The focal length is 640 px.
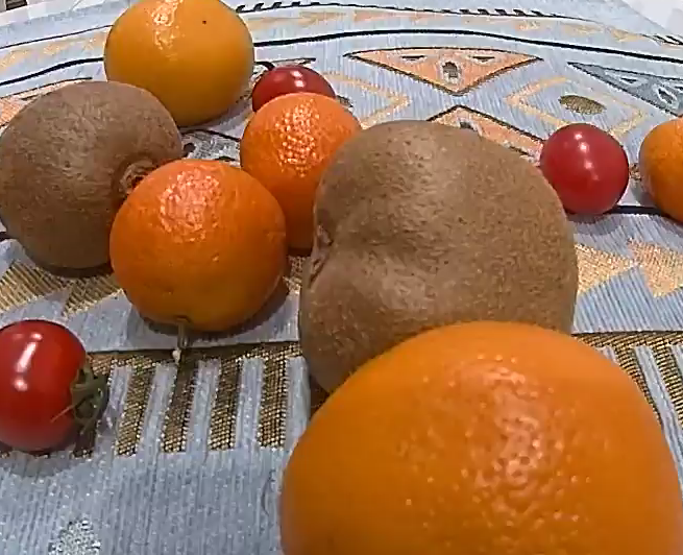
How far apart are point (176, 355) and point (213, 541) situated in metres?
0.047

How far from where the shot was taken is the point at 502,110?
0.784 feet

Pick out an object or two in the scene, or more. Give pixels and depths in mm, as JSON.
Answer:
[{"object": "large orange", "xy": [485, 520], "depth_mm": 62}, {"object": "big kiwi", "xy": [437, 242], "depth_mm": 110}]

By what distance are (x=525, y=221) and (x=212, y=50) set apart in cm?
15.1

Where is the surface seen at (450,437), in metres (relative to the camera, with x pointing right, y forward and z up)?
(0.012, 0.069, -0.017)

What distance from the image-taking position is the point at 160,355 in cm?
15.0

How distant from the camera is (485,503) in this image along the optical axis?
6.3 cm

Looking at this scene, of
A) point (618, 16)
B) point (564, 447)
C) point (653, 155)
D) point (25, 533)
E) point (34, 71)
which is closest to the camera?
point (564, 447)

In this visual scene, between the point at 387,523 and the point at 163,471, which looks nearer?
the point at 387,523

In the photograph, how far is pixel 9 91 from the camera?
279 mm

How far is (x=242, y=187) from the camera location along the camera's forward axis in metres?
0.143

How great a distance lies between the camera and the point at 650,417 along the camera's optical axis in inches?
2.91

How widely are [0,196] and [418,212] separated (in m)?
0.120

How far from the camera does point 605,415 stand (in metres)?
0.069

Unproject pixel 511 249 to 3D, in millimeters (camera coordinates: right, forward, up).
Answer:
(30, 112, 6)

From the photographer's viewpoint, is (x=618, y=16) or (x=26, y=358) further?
(x=618, y=16)

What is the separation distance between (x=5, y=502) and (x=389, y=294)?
9.1 centimetres

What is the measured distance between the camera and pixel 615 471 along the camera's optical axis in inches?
2.55
